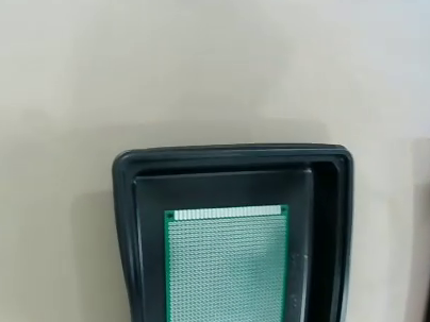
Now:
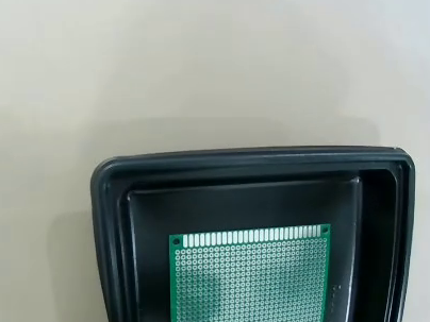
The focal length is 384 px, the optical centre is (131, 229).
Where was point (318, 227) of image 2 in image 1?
[278, 207]
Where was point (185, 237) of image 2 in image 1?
[176, 212]
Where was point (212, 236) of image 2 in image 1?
[196, 212]
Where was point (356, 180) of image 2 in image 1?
[308, 170]
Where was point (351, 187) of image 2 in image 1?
[304, 175]
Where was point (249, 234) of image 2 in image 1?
[224, 211]
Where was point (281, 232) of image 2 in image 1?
[249, 209]
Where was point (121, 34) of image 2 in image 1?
[130, 56]
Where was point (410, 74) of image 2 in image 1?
[357, 87]
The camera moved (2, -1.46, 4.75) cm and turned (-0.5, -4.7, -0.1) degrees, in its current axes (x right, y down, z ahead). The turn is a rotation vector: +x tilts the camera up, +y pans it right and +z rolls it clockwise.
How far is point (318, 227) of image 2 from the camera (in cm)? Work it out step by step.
In image 1: (278, 207)
Lens distortion: too large to triangulate
Depth by eye ≈ 17.1 cm
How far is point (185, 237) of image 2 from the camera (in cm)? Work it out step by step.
In image 1: (176, 212)
Lens distortion: small
With the camera's turn undone = (176, 212) rotated by (0.5, 4.7, 0.1) degrees = (208, 209)
Parallax in y = 209 - 237 = -28 px
Pixels from centre = 209 - 229 = -20 px
Depth = (focal length · move down - pixels from centre · move ahead) / parallax = (384 · (-1.46) - (-20) · 4.75) / (-28) = (-560.64 - (-95)) / (-28) = -465.64 / (-28) = 16.6 cm
